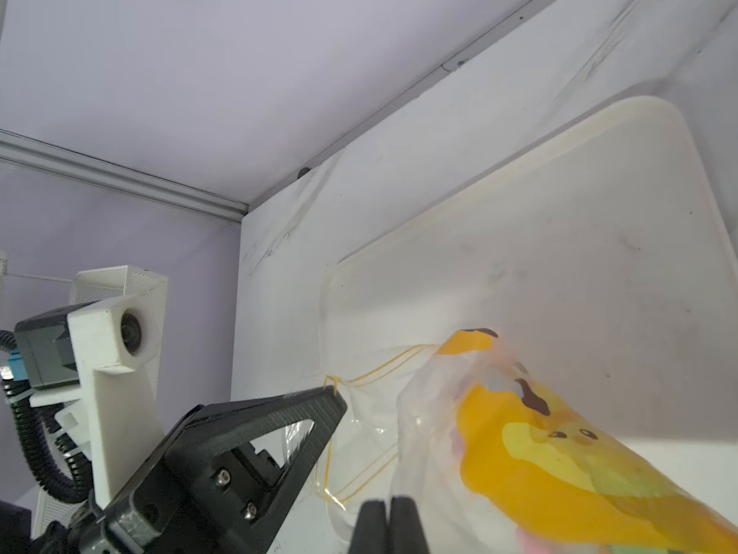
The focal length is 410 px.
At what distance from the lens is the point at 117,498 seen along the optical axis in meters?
0.175

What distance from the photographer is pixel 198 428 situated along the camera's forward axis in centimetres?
20.4

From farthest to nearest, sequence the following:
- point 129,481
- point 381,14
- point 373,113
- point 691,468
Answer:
1. point 373,113
2. point 381,14
3. point 691,468
4. point 129,481

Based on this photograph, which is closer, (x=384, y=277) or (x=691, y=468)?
(x=691, y=468)

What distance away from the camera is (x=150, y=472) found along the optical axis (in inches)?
7.10

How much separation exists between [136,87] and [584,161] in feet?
1.561

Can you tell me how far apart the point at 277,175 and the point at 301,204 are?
10.5cm

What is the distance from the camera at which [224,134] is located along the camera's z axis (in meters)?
0.564

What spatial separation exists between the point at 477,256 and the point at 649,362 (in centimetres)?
14.5

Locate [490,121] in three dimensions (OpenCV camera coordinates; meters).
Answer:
(0.106, -0.125, 0.354)

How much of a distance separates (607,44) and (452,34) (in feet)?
0.522

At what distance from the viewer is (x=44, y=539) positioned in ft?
0.666

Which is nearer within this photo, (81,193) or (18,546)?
(18,546)

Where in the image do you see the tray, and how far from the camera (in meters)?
(629, 247), 0.252 meters

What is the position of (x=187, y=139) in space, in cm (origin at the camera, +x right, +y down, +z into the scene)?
(-24.8, -17.5, 57.7)

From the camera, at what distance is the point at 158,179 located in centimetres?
67.7

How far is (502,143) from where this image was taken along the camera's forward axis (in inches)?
13.43

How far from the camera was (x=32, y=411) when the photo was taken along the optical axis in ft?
0.686
